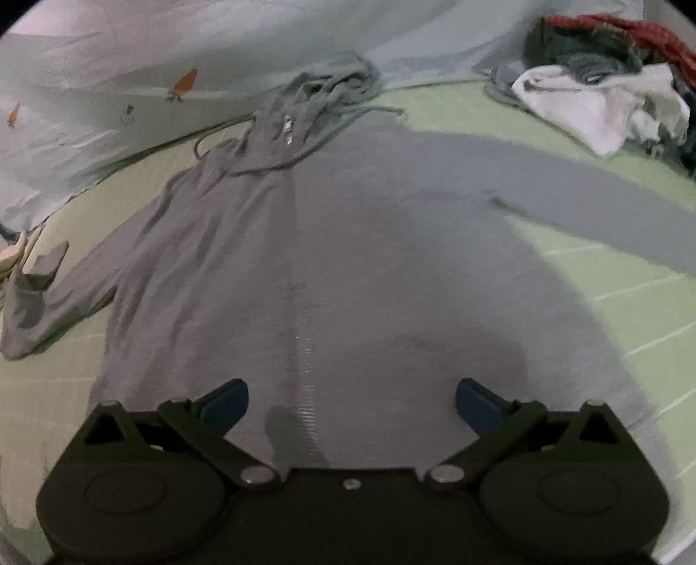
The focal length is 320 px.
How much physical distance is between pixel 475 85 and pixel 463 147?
0.965 ft

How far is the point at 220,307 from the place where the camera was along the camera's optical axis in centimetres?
21.1

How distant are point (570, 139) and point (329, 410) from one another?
1.433 ft

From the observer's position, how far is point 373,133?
12.84 inches

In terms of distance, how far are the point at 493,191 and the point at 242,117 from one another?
17.52 inches

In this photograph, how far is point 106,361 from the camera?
19.5 centimetres

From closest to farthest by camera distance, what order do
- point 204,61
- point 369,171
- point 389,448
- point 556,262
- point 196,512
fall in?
1. point 196,512
2. point 389,448
3. point 556,262
4. point 369,171
5. point 204,61

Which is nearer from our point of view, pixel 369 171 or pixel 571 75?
pixel 369 171

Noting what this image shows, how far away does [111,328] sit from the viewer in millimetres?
221

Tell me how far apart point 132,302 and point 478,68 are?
0.65m

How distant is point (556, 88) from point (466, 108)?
0.517 ft

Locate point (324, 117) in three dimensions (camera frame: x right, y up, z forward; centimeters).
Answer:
(-4.1, 24.1, 36.9)

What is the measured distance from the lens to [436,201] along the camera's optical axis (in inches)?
9.26

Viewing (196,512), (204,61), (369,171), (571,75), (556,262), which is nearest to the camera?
(196,512)

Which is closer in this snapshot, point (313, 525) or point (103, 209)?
point (313, 525)

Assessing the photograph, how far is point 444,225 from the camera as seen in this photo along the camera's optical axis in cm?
22.2

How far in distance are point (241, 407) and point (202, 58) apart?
0.53 m

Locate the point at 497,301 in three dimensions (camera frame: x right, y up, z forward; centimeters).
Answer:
(8.7, 0.2, 18.7)

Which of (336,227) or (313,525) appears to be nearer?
(313,525)

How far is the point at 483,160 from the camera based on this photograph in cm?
28.5

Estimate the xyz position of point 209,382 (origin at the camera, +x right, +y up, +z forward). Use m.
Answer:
(-0.088, -0.046, 0.177)

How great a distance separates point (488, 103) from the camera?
402mm

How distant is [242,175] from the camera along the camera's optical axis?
322 mm
